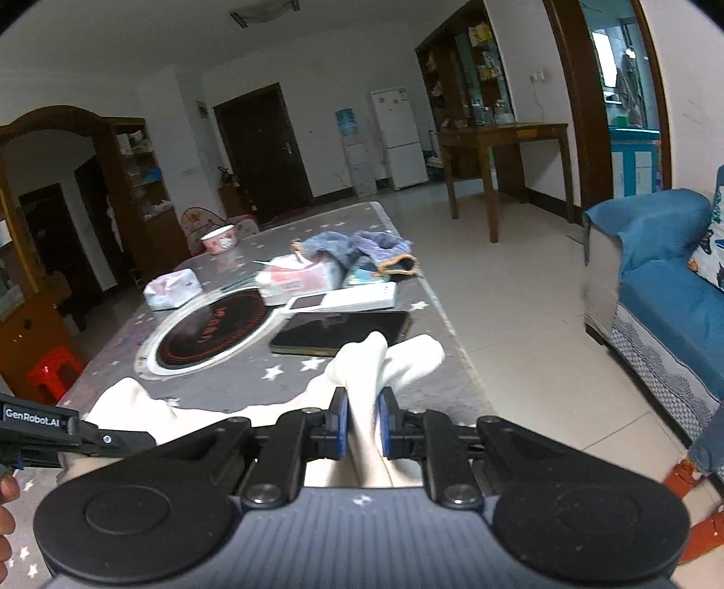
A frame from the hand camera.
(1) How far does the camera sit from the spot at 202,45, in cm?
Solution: About 299.3 centimeters.
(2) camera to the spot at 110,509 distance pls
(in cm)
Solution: 3.9 centimeters from the camera.
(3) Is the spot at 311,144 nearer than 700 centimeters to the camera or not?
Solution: yes
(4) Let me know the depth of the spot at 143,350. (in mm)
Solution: Roughly 512 millimeters from the viewpoint.
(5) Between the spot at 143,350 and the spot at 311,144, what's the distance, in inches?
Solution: Estimated: 177.0 inches.
